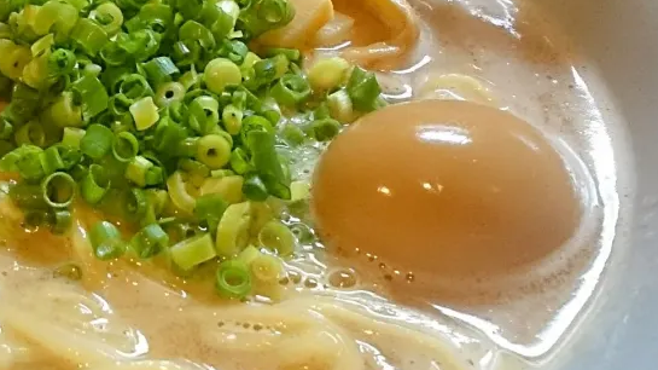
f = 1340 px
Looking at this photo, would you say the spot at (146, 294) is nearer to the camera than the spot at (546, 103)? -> Yes.
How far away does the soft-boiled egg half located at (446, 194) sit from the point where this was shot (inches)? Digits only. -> 9.7
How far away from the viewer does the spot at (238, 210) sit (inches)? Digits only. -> 9.9
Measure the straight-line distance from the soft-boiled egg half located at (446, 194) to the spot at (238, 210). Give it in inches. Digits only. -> 1.5
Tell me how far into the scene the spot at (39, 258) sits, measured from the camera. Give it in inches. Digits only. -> 10.2
